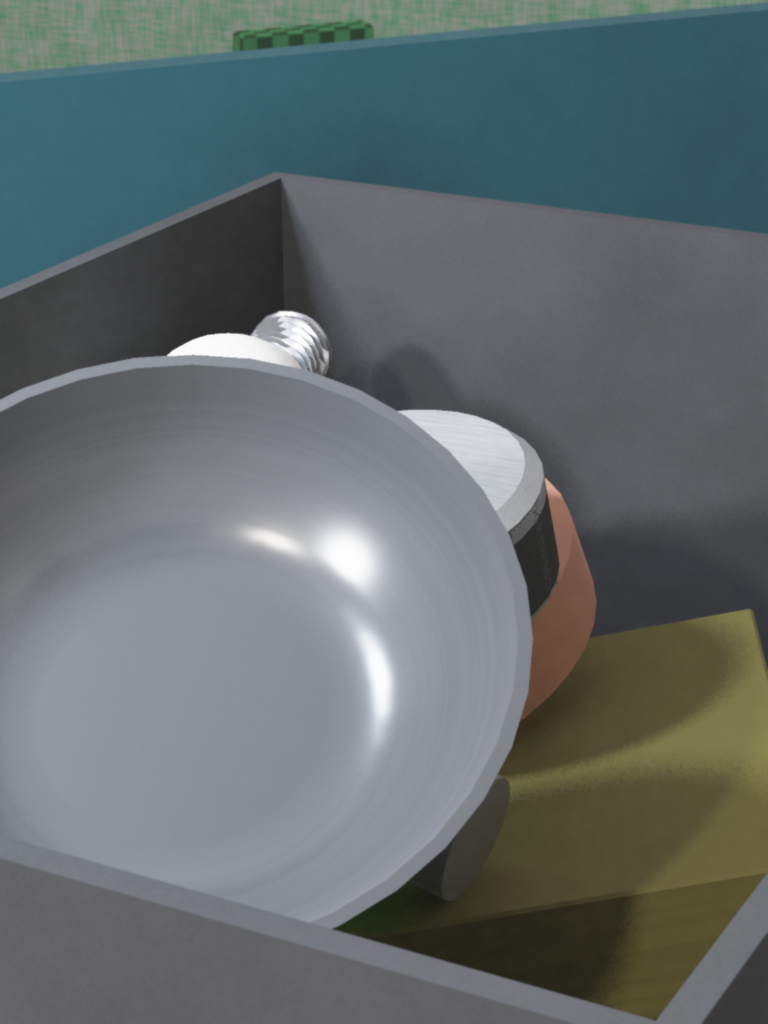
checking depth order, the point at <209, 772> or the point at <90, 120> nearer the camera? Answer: the point at <209, 772>
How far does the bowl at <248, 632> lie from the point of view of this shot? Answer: approx. 52.9 cm
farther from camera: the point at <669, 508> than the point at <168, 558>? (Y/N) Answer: Y
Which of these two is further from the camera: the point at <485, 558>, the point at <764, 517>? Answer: the point at <764, 517>
